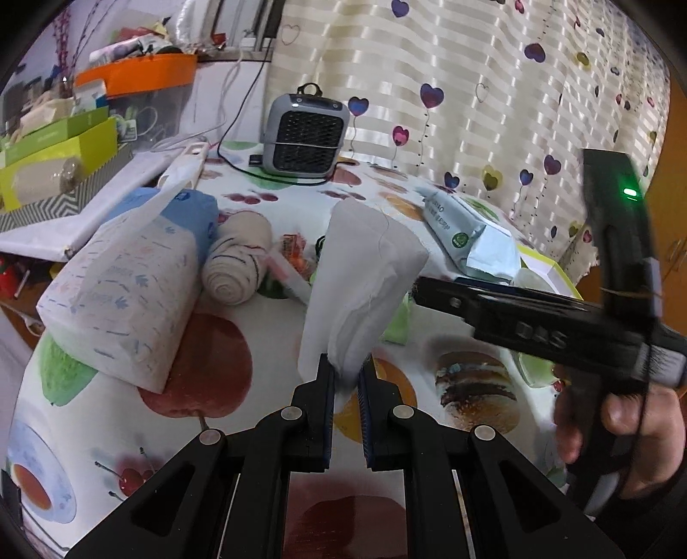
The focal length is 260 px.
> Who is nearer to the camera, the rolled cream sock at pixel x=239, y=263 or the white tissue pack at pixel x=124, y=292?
The white tissue pack.
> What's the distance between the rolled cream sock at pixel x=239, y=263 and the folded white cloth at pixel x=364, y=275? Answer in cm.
Approx. 11.3 cm.
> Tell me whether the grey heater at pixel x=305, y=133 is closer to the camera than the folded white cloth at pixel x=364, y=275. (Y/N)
N.
